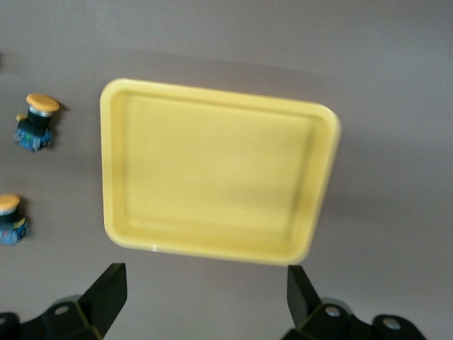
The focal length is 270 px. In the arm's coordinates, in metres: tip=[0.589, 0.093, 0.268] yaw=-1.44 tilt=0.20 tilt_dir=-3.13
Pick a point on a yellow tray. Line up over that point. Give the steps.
Yellow tray: pixel (214, 173)
Spot straight below the gripper: (223, 155)
Offset right in the image ≈ -0.014 m
Offset up in the image ≈ -0.031 m
Image right, in the arm's axes = (cos(yaw), sin(yaw)) = (cos(-1.44), sin(-1.44)) = (0.130, -0.991)
Image up, in the arm's axes = (-sin(yaw), cos(yaw)) = (0.991, 0.130)
Move = offset right × image right + offset up × image up = -0.014 × (0.130, -0.991) + (-0.031) × (0.991, 0.130) = (-0.033, 0.010) m
New position = tip + move = (0.589, 0.093) + (-0.033, 0.010) = (0.556, 0.103) m
Distance to move = √((-0.033)² + 0.010²) = 0.034 m
Lined up before the move (within 0.02 m)? 0.034 ≥ 0.02, so no
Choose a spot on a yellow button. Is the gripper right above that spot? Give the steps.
Yellow button: pixel (43, 103)
Spot straight below the gripper: (223, 155)
Offset right in the image ≈ -0.249 m
Offset up in the image ≈ 0.082 m
Image right, in the arm's axes = (cos(yaw), sin(yaw)) = (cos(-1.44), sin(-1.44)) = (0.130, -0.991)
Image up, in the arm's axes = (-sin(yaw), cos(yaw)) = (0.991, 0.130)
Move = offset right × image right + offset up × image up = -0.249 × (0.130, -0.991) + 0.082 × (0.991, 0.130) = (0.049, 0.257) m
New position = tip + move = (0.589, 0.093) + (0.049, 0.257) = (0.638, 0.350) m
Distance to move = √(0.049² + 0.257²) = 0.262 m
Lined up (within 0.02 m)? 0.262 ≥ 0.02, so no
